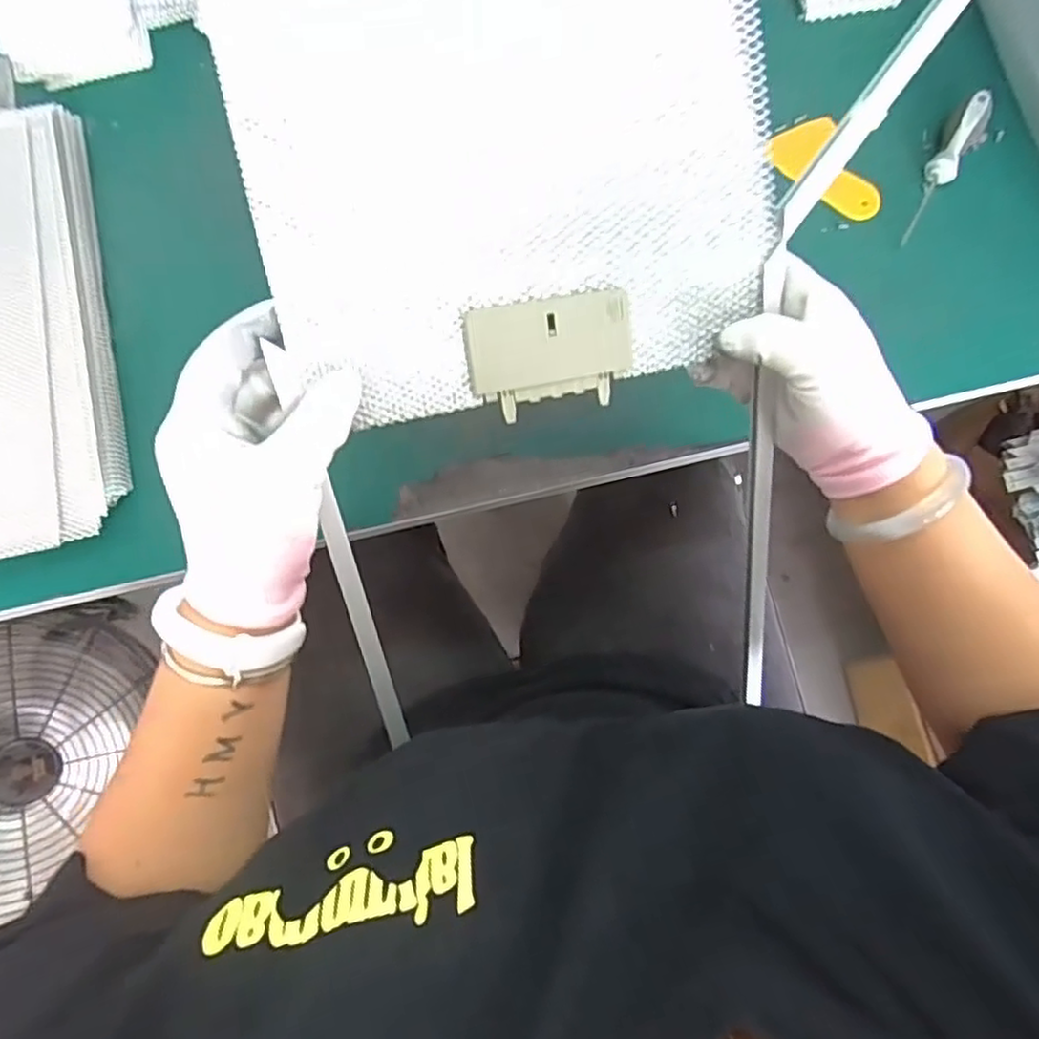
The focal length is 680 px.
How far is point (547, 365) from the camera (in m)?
0.34
